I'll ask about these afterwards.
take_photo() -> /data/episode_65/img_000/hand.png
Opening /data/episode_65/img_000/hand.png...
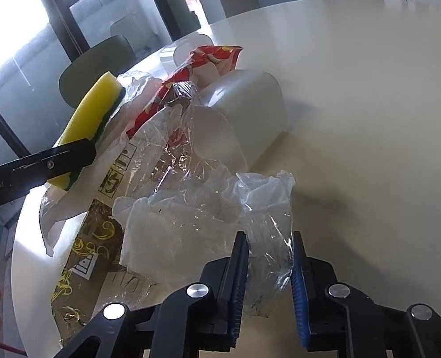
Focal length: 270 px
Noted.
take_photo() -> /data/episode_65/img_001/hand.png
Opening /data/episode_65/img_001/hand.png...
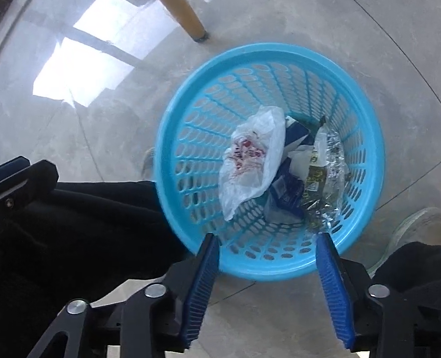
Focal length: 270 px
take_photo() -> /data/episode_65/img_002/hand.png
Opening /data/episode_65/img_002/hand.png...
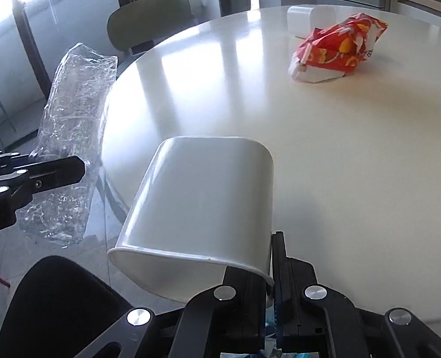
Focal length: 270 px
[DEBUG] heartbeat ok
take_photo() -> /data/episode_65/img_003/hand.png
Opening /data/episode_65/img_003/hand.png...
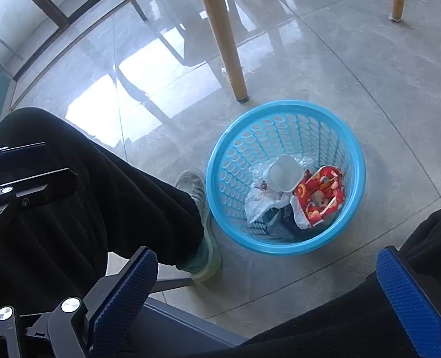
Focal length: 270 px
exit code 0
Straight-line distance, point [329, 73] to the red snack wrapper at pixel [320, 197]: forty-nine centimetres.
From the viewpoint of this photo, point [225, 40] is sixty-one centimetres away.
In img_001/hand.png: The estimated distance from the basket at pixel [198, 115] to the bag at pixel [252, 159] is eleven centimetres.
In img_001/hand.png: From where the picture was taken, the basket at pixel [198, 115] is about thirty-seven centimetres away.
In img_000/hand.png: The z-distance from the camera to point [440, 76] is twenty-one centimetres.
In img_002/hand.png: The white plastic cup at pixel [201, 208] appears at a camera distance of ten centimetres.
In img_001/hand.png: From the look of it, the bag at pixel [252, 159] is forty-three centimetres from the camera.
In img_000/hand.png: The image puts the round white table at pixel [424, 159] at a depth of fifteen centimetres.
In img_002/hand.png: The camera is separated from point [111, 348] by six centimetres.
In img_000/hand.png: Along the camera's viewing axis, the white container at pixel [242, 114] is eighteen centimetres out.
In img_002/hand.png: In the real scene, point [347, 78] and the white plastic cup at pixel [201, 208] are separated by twenty-eight centimetres, point to point.
